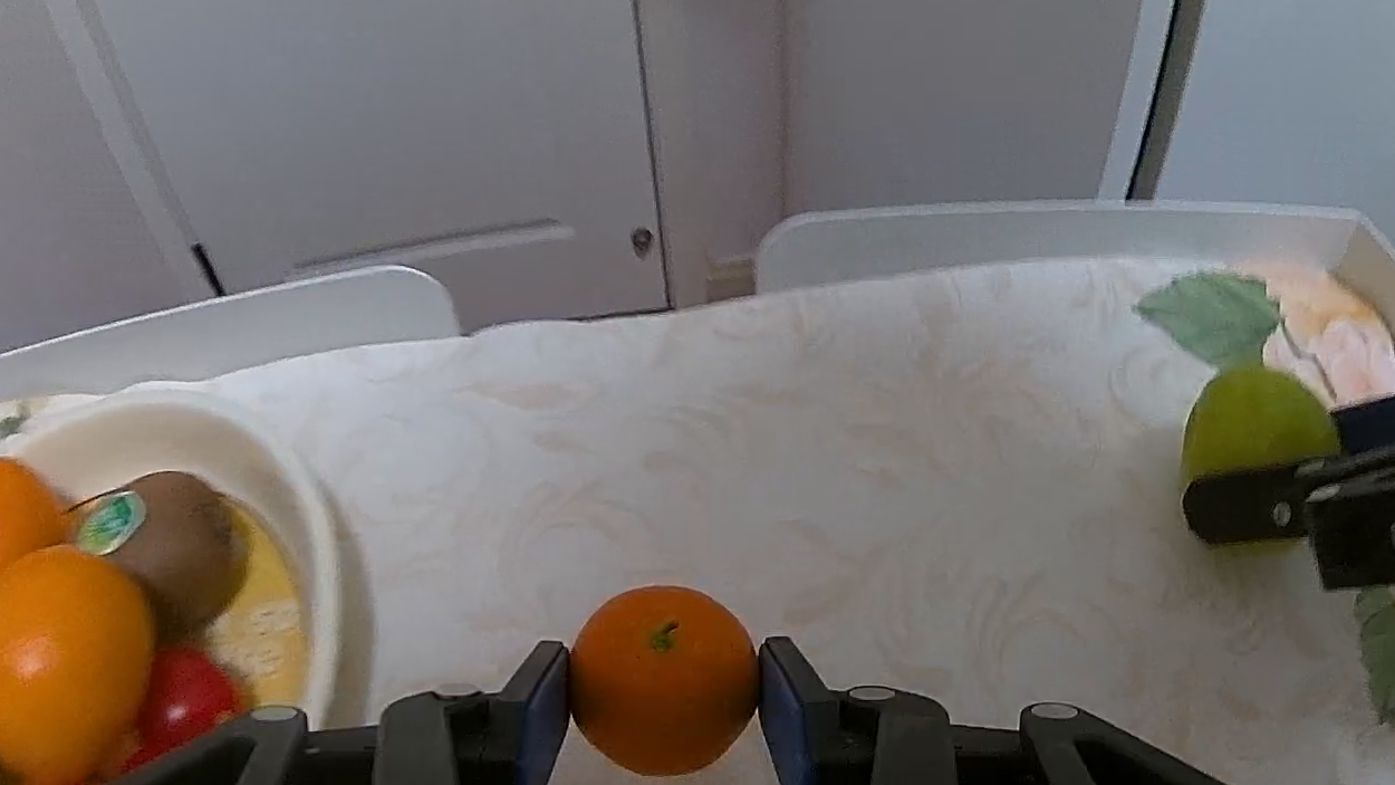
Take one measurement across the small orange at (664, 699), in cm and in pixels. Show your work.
Real span: about 3.4 cm
Edge pixels: (664, 586), (664, 775)
Span in the image = 775 - 586 = 189 px
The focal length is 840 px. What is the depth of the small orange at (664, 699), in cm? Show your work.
Distance from the camera = focal length * real span / span in the image = 840 * 3.4 / 189 = 15.1 cm
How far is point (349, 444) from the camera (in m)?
0.260
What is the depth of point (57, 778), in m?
0.145
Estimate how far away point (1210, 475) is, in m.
0.180
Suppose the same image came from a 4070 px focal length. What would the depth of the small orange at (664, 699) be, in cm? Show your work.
Distance from the camera = focal length * real span / span in the image = 4070 * 3.4 / 189 = 73.2 cm
